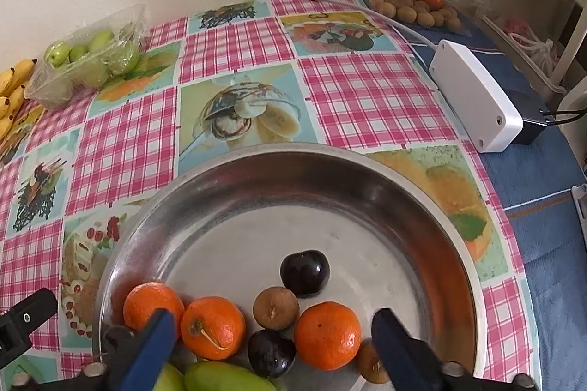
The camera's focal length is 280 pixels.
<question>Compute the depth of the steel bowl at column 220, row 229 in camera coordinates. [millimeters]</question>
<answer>Somewhere near 192 millimeters.</answer>
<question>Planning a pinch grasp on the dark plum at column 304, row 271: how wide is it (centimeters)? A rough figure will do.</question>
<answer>Maybe 3 centimeters.</answer>
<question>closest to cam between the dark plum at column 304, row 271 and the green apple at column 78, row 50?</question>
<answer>The nearer one is the dark plum.</answer>
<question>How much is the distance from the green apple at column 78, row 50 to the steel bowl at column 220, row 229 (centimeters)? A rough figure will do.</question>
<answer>That's roughly 40 centimeters.</answer>
